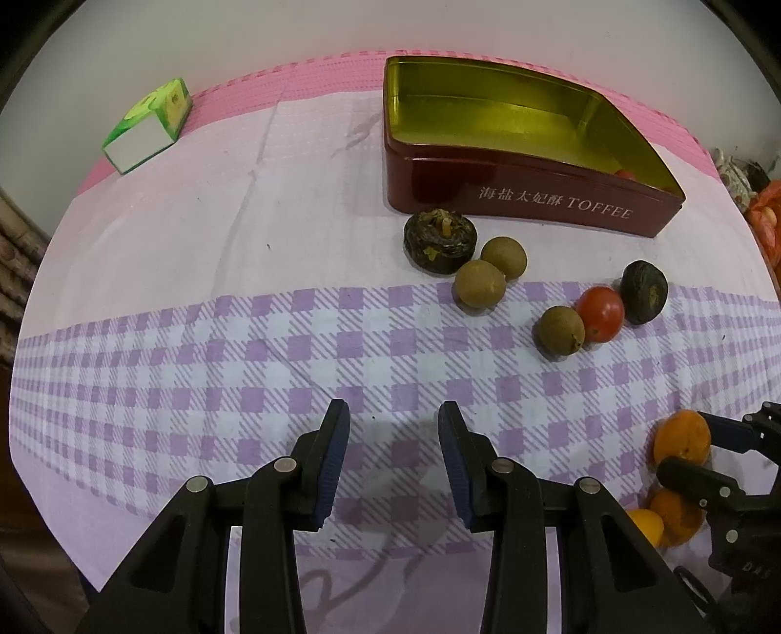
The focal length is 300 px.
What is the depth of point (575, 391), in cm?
13.4
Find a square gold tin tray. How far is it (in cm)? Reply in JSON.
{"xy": [481, 137], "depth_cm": 20.5}
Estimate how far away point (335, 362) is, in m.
0.142
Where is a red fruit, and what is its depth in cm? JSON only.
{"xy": [600, 307], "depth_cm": 12.4}
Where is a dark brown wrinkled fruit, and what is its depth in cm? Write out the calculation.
Position in the image: (440, 241)
Edge pixels: (404, 233), (474, 249)
Span in the image = sqrt((474 - 404)^2 + (249 - 233)^2) = 72 px
Physical span ≈ 3.8 cm
Depth = focal length * physical span / span in the image = 300 * 3.8 / 72 = 15.8 cm
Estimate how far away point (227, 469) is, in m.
0.123
